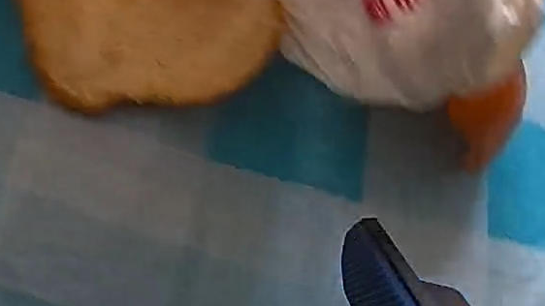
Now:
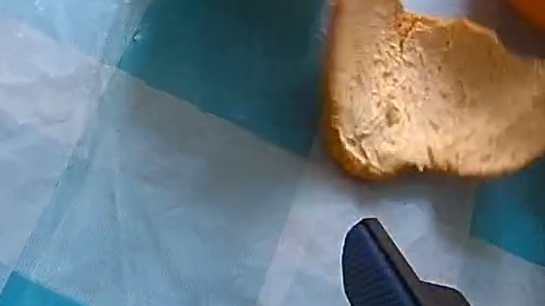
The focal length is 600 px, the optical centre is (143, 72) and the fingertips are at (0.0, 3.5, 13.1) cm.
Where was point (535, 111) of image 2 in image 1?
[252, 38]
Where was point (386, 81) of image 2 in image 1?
[101, 29]
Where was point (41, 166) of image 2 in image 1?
out of view
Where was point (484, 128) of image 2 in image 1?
[208, 59]
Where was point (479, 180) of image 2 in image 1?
[203, 106]
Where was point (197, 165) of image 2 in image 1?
out of view
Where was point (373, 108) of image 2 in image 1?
[90, 53]
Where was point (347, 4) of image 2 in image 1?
out of view
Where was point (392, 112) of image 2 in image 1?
[110, 54]
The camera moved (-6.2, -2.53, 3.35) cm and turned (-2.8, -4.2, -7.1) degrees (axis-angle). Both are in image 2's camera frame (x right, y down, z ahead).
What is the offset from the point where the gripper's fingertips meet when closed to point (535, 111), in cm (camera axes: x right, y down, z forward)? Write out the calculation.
Match in image 1: (252, 38)
Lens distortion: too large to triangulate
Estimated depth ~ 14.7 cm
Right of the camera ~ 11.4 cm
Down from the camera ~ 1.1 cm
From the fingertips = (right, down, depth) - fingertips = (11.4, 1.1, 14.7) - (0.0, 3.5, 13.1) = (11.4, -2.4, 1.6) cm
If I closed now, would that point be between the fingertips? no
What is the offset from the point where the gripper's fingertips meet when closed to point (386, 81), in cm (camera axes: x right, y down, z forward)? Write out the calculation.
Match in image 1: (101, 29)
Lens distortion: large, but it mostly cancels out here
Corrected for the turn = (101, 29) rotated by (2.8, 4.2, 7.1) degrees = (152, -3)
Parallax in x = 152 - 386 = -234 px
Pixels from centre = 152 - 143 = 9 px
Depth = (focal length * move right - pixels from centre * move ahead) / parallax = (600 * (-6.2) - 9 * 3.35) / (-234) = (-3720 - 30.15) / (-234) = -3750.15 / (-234) = 16.0 cm
Right of the camera ~ 6.9 cm
Down from the camera ~ 0.3 cm
From the fingertips = (right, down, depth) - fingertips = (6.9, 0.3, 16.0) - (0.0, 3.5, 13.1) = (6.9, -3.2, 2.9) cm
If I closed now, would that point be between the fingertips? no
